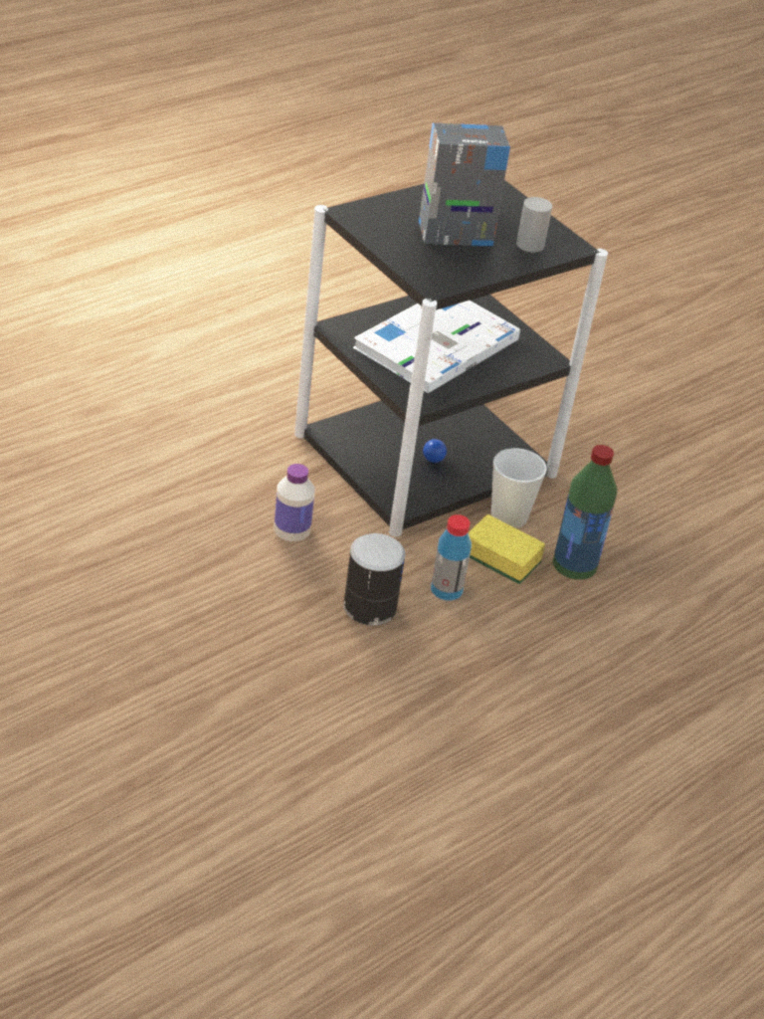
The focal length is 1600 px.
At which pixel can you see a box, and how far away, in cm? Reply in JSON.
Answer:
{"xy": [464, 184], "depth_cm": 213.8}

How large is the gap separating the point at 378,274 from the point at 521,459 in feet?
2.137

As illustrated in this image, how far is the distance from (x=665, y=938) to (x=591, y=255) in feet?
3.042

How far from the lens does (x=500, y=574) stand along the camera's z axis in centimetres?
229.1

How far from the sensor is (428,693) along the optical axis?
6.891 ft

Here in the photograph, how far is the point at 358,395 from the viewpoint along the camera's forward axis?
8.486ft

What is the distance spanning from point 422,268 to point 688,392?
2.397ft

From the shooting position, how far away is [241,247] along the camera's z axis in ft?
9.492

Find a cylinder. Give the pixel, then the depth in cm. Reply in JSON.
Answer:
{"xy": [534, 224], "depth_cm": 217.8}

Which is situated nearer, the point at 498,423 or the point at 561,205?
the point at 498,423

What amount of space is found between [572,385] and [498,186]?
354 millimetres

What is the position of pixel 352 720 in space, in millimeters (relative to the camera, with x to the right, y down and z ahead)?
(-38, 271, 2049)

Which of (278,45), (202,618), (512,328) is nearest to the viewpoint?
(202,618)

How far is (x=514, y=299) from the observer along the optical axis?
2.859 meters

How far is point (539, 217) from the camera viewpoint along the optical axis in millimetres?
2171

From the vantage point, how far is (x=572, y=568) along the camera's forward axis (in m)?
2.291

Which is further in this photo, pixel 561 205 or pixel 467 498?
pixel 561 205

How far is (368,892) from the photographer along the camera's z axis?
185.0 cm

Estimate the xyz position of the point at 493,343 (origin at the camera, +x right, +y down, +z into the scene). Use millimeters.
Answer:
(164, -242, 2336)
